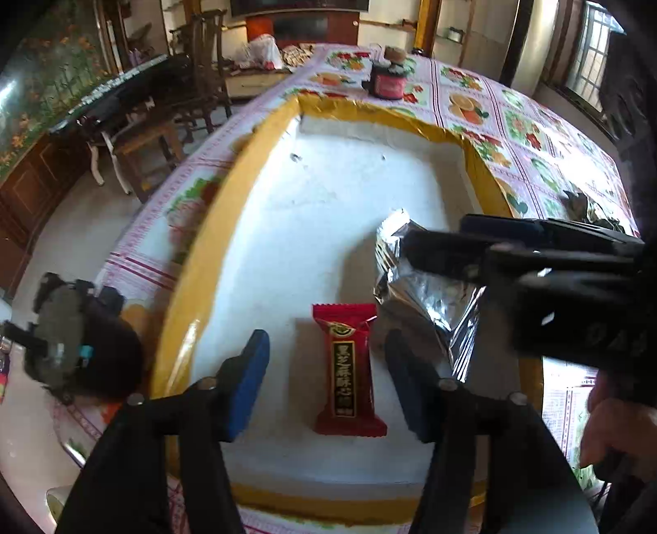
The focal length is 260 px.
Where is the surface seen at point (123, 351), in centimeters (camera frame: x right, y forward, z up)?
(-10.9, 9.7, -4.4)

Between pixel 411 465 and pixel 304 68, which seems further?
pixel 304 68

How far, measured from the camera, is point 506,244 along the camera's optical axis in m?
0.071

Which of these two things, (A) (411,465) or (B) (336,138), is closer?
(A) (411,465)

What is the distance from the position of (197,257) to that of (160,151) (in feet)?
6.374

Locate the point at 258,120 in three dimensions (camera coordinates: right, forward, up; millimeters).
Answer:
(-82, 260, 175)

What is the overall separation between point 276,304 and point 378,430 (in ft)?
0.289

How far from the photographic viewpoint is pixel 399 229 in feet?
0.541

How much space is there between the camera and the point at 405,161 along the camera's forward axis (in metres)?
0.229

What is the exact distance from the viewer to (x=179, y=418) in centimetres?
6.1

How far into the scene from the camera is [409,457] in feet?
0.325

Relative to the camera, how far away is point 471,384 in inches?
4.74

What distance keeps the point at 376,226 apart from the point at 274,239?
0.073 metres

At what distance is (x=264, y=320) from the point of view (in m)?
0.138

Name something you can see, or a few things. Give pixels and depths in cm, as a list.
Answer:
- red snack bar (349,372): 11.0 cm

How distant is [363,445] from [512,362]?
0.106 meters

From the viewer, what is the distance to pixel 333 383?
0.107 metres

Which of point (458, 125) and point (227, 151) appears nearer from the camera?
point (227, 151)
